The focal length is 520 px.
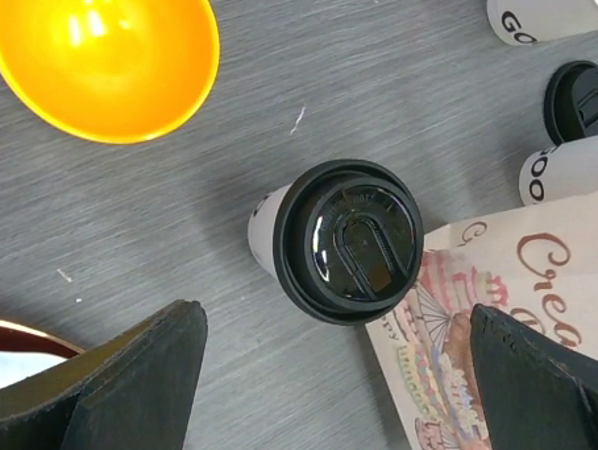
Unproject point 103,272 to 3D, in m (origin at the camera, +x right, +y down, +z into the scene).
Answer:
(-0.124, 0.031, 0.341)

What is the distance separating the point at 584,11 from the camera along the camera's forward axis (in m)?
0.347

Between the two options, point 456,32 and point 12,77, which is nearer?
point 12,77

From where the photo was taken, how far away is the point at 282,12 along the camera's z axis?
0.375m

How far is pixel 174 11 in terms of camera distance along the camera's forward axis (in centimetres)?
31.1

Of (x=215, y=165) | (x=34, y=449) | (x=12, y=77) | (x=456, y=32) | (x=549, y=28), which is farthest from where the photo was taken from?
(x=456, y=32)

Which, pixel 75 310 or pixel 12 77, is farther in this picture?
pixel 75 310

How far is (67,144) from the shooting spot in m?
0.332

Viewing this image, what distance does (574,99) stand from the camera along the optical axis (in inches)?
17.54

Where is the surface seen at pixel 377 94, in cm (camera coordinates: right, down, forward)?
(6.1, -10.1, 40.2)

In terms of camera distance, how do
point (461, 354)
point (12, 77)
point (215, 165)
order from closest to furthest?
point (12, 77) → point (461, 354) → point (215, 165)

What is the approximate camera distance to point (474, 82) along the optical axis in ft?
1.423

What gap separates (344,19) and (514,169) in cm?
20.0

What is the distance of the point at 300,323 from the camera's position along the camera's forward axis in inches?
15.28

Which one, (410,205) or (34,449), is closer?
(34,449)

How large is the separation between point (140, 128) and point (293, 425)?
240mm

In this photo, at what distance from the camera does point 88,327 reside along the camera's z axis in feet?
1.111

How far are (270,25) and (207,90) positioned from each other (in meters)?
0.100

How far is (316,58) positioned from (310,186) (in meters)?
0.162

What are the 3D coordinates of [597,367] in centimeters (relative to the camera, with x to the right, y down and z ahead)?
(5.6, 2.6, 9.0)

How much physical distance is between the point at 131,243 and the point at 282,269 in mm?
132

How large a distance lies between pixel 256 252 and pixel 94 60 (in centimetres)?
14.9

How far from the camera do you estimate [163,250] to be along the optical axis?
353 millimetres
